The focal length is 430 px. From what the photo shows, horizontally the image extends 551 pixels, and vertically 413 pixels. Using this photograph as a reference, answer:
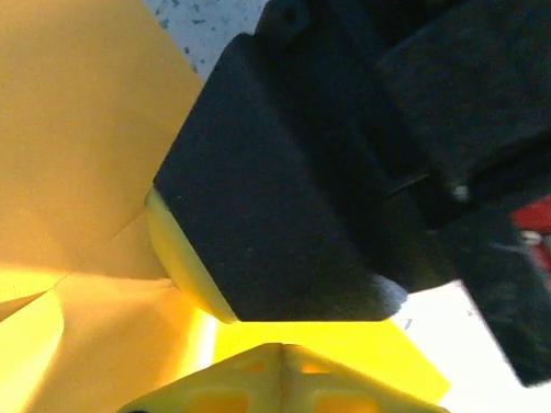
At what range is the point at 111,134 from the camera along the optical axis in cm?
13.2

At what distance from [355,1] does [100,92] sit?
0.305 ft

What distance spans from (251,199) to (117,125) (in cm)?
7.1

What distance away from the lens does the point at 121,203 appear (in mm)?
128

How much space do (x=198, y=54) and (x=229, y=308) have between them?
91 mm

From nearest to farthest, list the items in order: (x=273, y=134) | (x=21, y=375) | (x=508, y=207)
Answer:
(x=508, y=207) → (x=273, y=134) → (x=21, y=375)

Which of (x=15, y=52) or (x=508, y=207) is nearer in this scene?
(x=508, y=207)

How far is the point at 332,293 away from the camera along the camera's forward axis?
0.082m

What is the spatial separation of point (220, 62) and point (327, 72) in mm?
19

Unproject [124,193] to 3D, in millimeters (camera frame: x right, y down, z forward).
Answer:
(-45, -4, 129)

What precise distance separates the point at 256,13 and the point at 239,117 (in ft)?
0.302

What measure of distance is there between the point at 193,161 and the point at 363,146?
33mm

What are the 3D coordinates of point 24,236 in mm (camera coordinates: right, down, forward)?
(-71, 8, 120)

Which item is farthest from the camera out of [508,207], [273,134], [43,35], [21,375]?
[43,35]

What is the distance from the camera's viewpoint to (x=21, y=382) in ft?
0.358

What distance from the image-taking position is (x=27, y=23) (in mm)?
132

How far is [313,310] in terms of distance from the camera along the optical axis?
3.32 inches

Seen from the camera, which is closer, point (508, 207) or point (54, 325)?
point (508, 207)

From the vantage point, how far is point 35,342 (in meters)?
0.114

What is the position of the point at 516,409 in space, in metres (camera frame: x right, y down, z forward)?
(0.084, 0.071, 0.147)

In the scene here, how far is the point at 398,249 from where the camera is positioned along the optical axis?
79mm

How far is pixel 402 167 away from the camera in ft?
0.247
